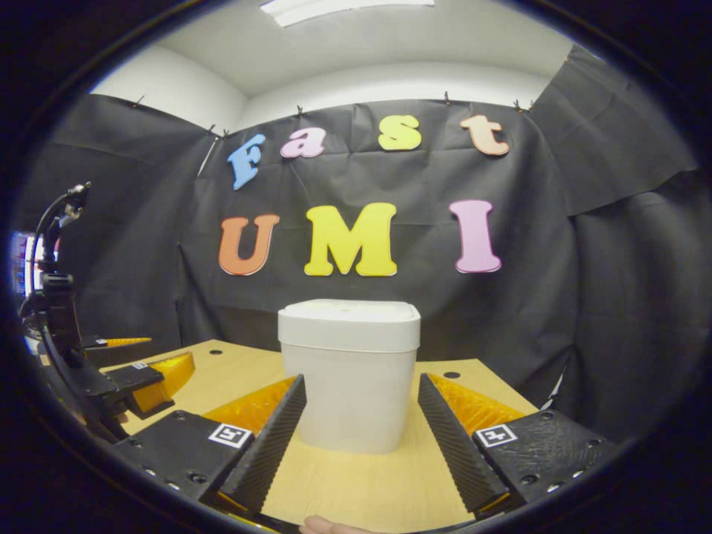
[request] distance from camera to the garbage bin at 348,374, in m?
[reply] 0.294m
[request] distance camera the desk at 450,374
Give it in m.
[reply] 0.669m
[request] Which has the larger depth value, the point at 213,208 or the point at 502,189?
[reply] the point at 213,208
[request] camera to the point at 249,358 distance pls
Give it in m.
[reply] 0.774m
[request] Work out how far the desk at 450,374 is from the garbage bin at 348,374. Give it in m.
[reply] 0.552m
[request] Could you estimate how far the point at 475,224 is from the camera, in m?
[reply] 0.771m
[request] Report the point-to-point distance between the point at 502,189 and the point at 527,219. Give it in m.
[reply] 0.168m
